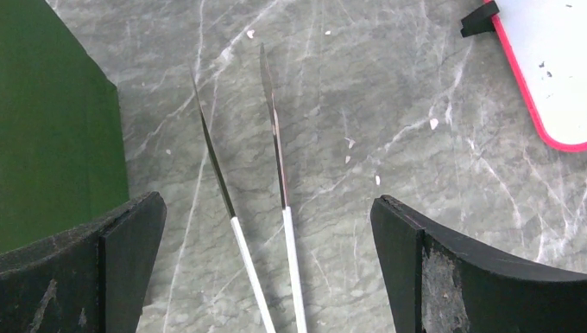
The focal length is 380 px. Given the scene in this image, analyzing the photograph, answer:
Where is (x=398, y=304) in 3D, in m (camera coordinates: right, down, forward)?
(0.032, 0.043, 0.118)

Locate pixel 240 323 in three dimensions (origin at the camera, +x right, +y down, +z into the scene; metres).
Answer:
(-0.043, 0.125, 0.299)

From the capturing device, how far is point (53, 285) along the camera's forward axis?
78mm

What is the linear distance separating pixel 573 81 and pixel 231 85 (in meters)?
0.286

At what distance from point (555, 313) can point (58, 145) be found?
242 millimetres

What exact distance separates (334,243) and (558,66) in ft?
0.763

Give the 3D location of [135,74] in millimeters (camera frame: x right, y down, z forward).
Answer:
(-155, -89, 357)

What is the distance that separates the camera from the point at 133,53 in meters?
0.363

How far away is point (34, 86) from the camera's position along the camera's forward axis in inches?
7.89

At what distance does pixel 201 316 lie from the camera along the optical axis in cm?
30.0

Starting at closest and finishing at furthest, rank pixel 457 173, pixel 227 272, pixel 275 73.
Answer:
pixel 227 272 → pixel 457 173 → pixel 275 73

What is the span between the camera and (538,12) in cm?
31.7

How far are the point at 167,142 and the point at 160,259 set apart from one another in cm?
10.3

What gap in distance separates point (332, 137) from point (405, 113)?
2.79 inches

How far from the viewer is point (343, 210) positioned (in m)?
0.322

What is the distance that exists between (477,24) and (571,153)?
0.462 feet

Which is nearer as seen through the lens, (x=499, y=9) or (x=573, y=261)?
(x=573, y=261)

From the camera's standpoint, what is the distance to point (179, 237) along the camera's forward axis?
317 millimetres

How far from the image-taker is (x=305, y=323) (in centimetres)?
29.4

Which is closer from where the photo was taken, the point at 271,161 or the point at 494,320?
the point at 494,320

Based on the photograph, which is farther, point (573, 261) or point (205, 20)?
point (205, 20)

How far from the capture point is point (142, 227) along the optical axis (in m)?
0.128

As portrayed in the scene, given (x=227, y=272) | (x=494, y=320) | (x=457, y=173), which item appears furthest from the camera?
(x=457, y=173)
